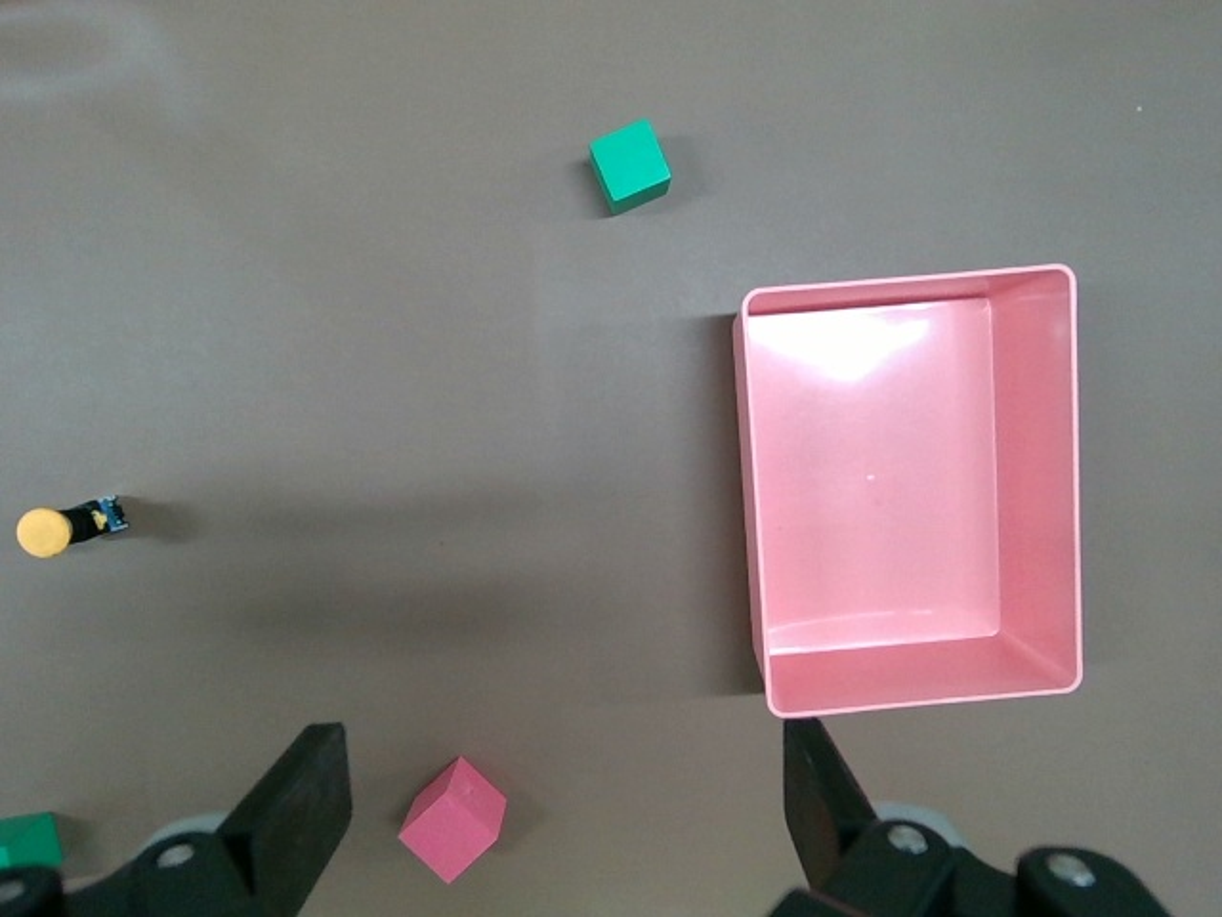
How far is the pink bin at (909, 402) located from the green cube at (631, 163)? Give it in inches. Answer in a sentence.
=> That's roughly 12.0 in.
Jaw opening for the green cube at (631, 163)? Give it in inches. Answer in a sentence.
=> It measures about 2.1 in.
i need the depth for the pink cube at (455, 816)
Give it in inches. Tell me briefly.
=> Around 23.8 in.
